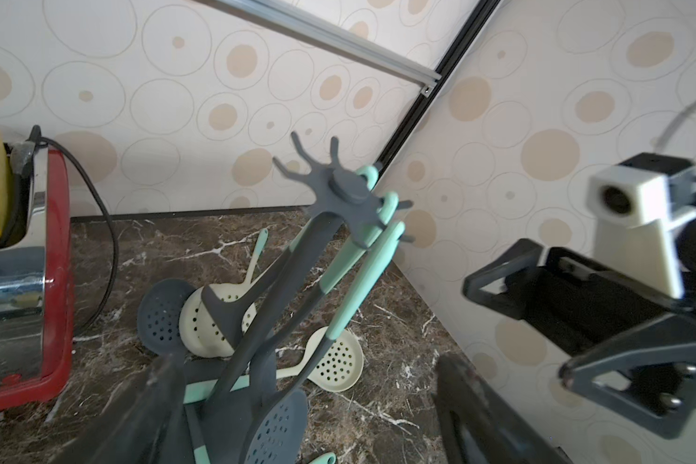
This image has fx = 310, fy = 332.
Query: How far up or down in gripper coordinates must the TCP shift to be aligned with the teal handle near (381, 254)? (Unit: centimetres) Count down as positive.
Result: 2.9
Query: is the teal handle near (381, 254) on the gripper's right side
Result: yep
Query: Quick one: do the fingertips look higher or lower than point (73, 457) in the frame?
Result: higher
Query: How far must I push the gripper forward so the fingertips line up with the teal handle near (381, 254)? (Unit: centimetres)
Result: 9.1
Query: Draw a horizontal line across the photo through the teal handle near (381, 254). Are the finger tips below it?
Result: yep
